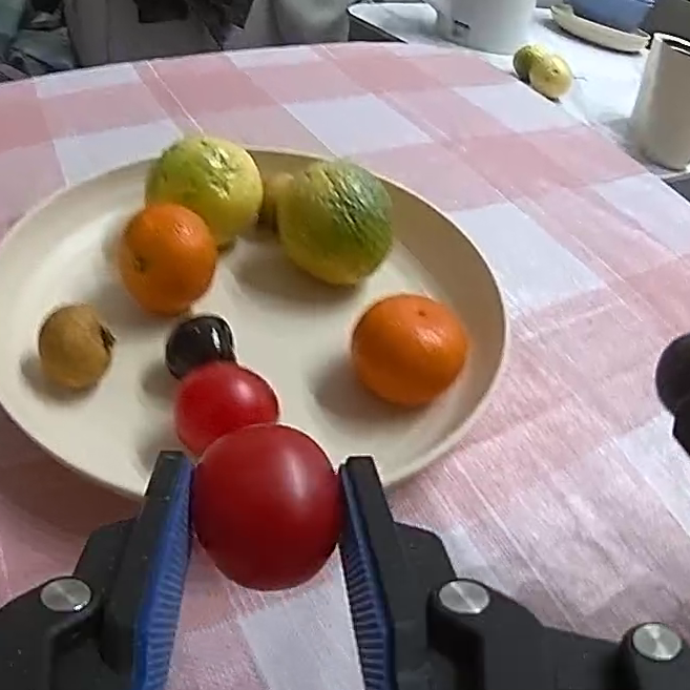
Input: Pushing the green citrus at pixel 336,223 over toward the yellow-green citrus at pixel 205,183: right or left, camera view?
Output: Left
Input: From one position equally far from both, which of the green citrus at pixel 336,223 or the small brown fruit at pixel 75,345 would only fit entirely in the frame at a wider zoom?
Output: The green citrus
Input: As the camera sees it, on which side, right or left, is the yellow-green citrus at pixel 205,183 free to be touched without a sideways swipe also catching the small brown fruit at pixel 75,345?
Output: Right
Input: Suppose a coordinate system puts the green citrus at pixel 336,223 at a higher x than the small brown fruit at pixel 75,345. Toward which image side, left or right, does x increase?
Output: Right
Input: Which of the green citrus at pixel 336,223 or the small brown fruit at pixel 75,345 survives longer if the picture is cropped downward from its top?
Output: The small brown fruit
Input: If a banner gradually covered the image from the top down, which of the small brown fruit at pixel 75,345 or the yellow-green citrus at pixel 205,183 would be hidden first?
Output: The yellow-green citrus
